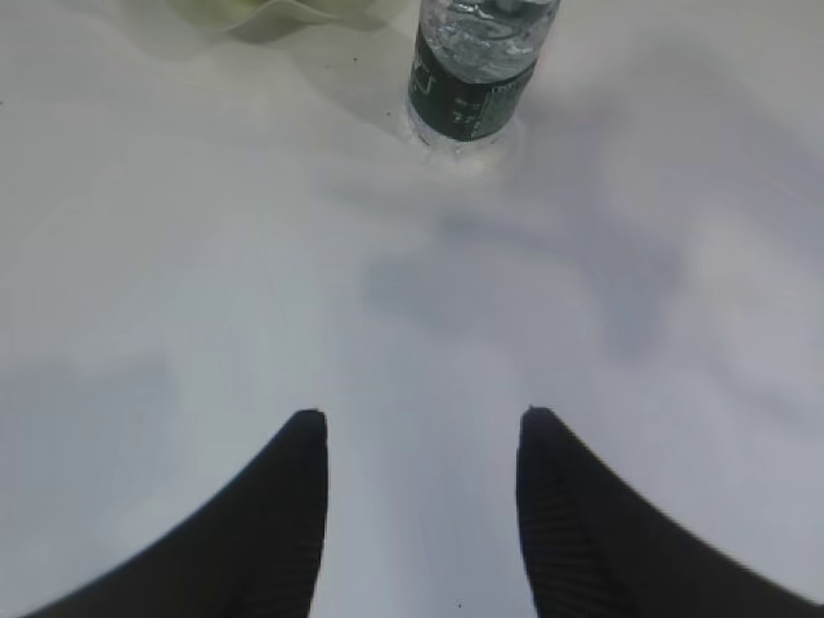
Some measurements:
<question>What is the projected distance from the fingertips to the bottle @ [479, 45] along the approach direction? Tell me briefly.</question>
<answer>8 in ahead.</answer>
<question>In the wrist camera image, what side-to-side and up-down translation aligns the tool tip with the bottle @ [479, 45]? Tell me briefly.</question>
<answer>I'd say 1 in to the right and 3 in up.</answer>
